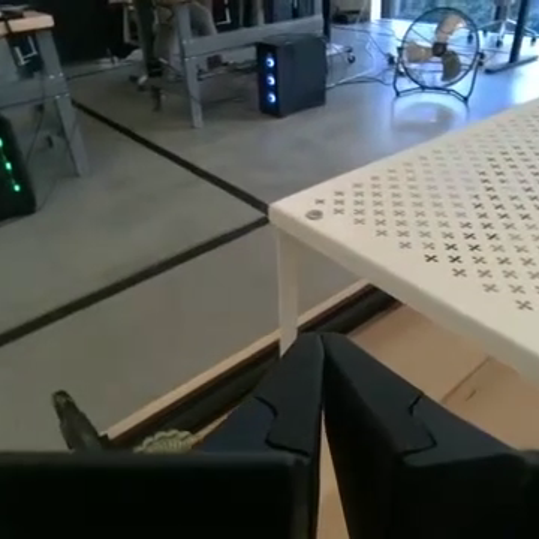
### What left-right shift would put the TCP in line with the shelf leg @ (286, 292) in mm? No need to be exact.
left 5 mm

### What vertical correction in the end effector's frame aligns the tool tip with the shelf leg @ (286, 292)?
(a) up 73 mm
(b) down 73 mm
b

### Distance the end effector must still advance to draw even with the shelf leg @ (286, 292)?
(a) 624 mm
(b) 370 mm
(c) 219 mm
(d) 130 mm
c

